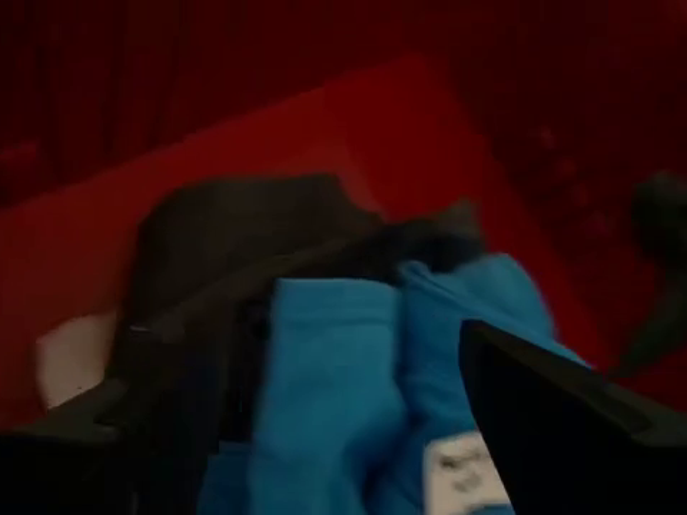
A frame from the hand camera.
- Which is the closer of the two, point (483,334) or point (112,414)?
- point (112,414)
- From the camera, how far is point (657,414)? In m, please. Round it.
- 0.07 m
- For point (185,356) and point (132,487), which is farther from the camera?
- point (185,356)
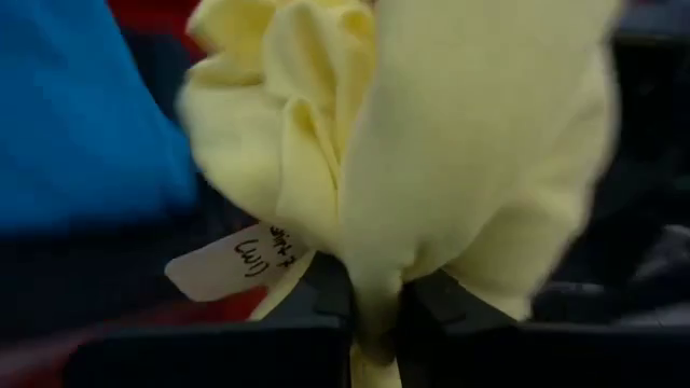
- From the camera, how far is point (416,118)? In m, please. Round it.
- 0.07 m
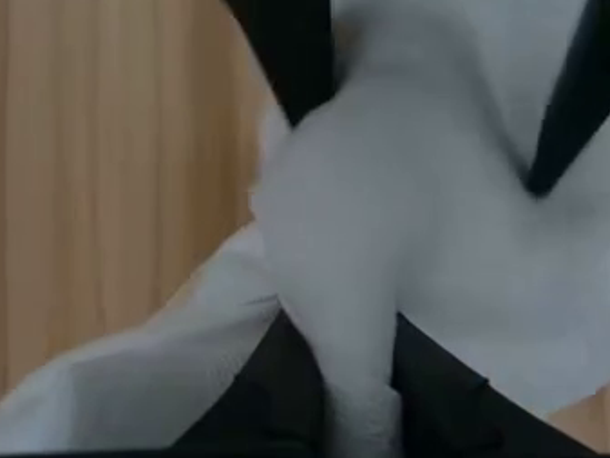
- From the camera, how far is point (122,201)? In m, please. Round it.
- 0.38 m
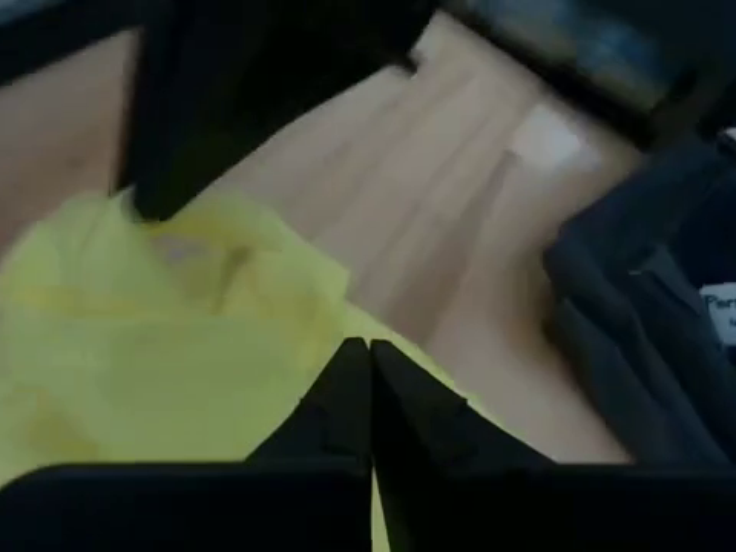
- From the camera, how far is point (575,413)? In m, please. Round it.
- 0.30 m
